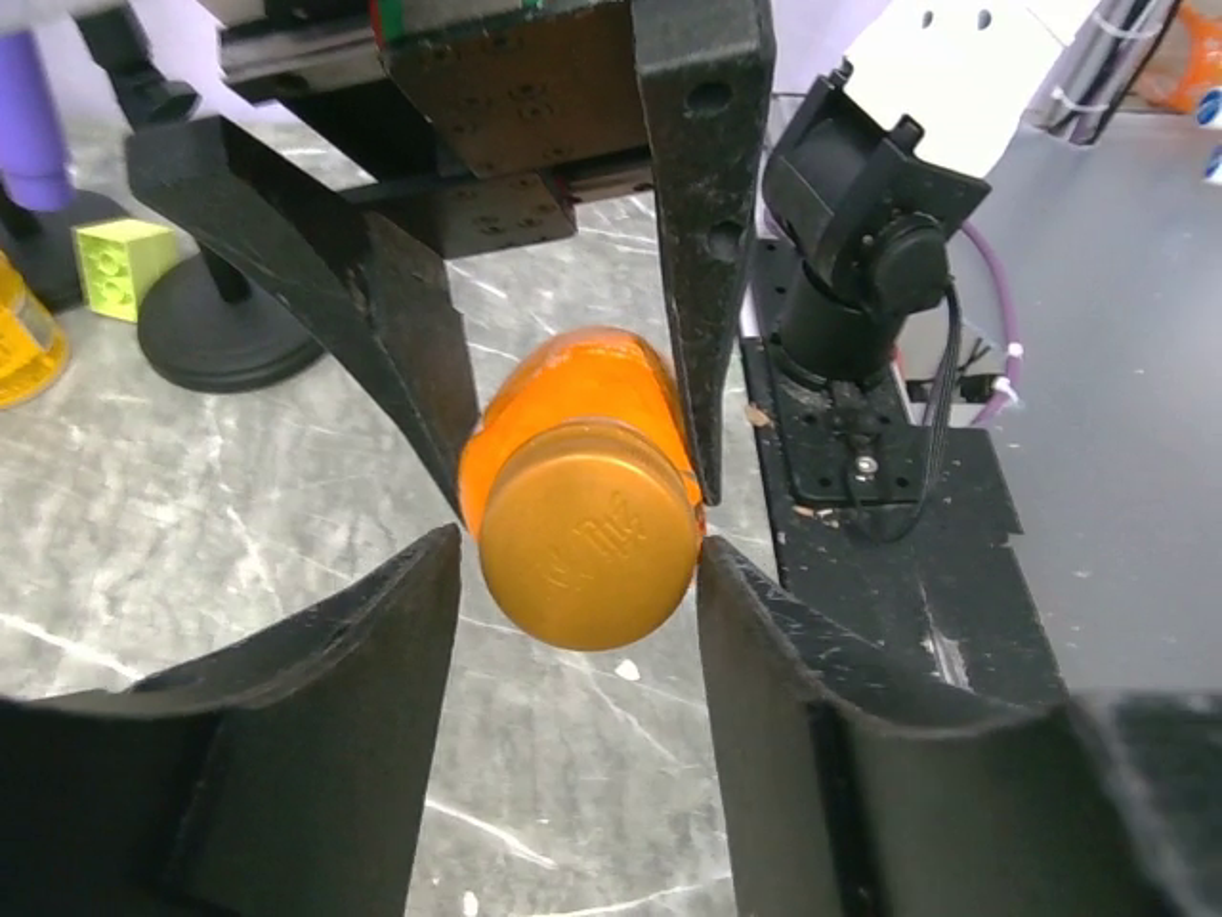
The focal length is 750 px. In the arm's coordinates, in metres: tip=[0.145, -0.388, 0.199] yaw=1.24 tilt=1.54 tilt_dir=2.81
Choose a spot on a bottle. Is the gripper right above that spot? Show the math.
Bottle: at (579, 488)
Spot straight below the gripper: (578, 552)
Gap right in the picture ≈ 0.001 m
Gap up in the picture ≈ -0.002 m
Picture right, in the arm's axes = (cos(yaw), sin(yaw)) = (cos(1.24), sin(1.24)) = (0.325, 0.946)
Picture up, in the arm's axes = (-sin(yaw), cos(yaw)) = (-0.946, 0.325)
Move = gap right · picture right + gap up · picture up = 0.001 · (0.325, 0.946) + (-0.002) · (-0.946, 0.325) = (0.002, 0.000) m
New position = tip + move = (0.145, -0.388) + (0.002, 0.000) = (0.147, -0.388) m
Length of the move = √(0.002² + 0.000²) = 0.002 m
Lined up (within 0.02 m)? 0.002 < 0.02, so yes
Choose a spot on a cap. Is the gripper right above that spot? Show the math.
Cap: at (592, 524)
Spot straight below the gripper: (578, 552)
Gap right in the picture ≈ 0.003 m
Gap up in the picture ≈ -0.005 m (measured parallel to the ground, though from here the point appears above the landing spot)
Picture right, in the arm's axes = (cos(yaw), sin(yaw)) = (cos(1.24), sin(1.24)) = (0.325, 0.946)
Picture up, in the arm's axes = (-sin(yaw), cos(yaw)) = (-0.946, 0.325)
Move = gap right · picture right + gap up · picture up = 0.003 · (0.325, 0.946) + (-0.005) · (-0.946, 0.325) = (0.006, 0.001) m
New position = tip + move = (0.145, -0.388) + (0.006, 0.001) = (0.151, -0.387) m
Length of the move = √(0.006² + 0.001²) = 0.006 m
Lined up (within 0.02 m)? 0.006 < 0.02, so yes
